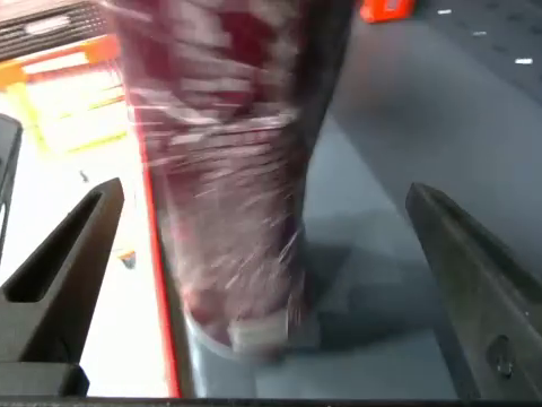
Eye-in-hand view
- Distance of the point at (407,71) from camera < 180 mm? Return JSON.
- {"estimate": false}
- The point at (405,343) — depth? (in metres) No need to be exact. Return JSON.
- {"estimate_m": 0.20}
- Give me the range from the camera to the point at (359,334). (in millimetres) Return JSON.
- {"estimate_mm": 200}
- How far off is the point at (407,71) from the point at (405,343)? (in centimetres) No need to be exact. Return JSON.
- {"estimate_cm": 26}
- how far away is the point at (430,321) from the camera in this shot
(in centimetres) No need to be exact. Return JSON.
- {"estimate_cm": 20}
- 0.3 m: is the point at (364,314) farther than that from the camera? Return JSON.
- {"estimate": false}
